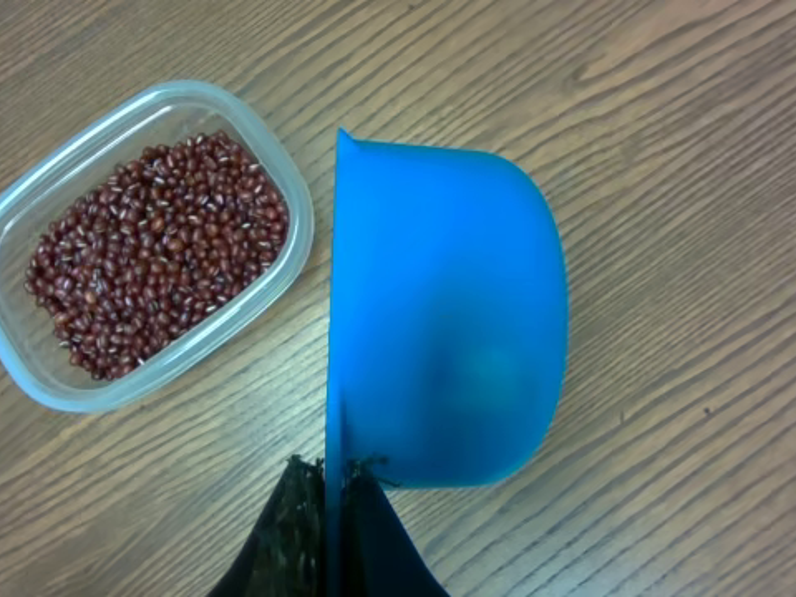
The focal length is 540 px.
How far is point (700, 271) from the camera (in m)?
0.29
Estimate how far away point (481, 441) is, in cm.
9.8
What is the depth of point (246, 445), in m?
0.30
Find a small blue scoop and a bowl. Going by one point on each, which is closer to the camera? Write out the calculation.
Small blue scoop: at (448, 334), depth ≈ 9.5 cm
Bowl: at (183, 108), depth ≈ 26.1 cm
Comparison: 9.5 < 26.1
Closer: small blue scoop
